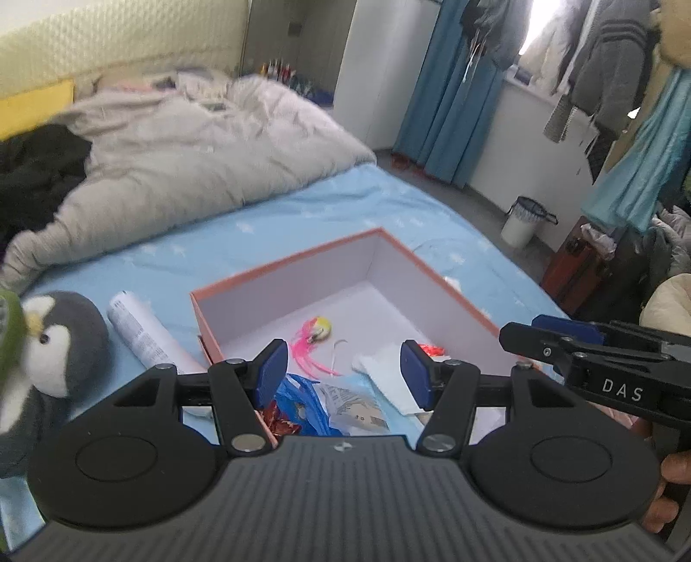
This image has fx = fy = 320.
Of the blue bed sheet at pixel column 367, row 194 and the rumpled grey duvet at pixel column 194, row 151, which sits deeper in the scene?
the blue bed sheet

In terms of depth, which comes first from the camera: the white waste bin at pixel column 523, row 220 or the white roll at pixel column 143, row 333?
the white roll

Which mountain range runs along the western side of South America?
The Andes run along the western side of South America.

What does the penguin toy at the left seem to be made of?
Soft plush fabric

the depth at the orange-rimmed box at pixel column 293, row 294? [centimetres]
about 46.4 cm

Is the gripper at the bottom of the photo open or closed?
It is open

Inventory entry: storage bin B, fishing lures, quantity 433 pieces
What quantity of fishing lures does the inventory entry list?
The entry lists 433 pieces.

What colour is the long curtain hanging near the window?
The curtain is blue.

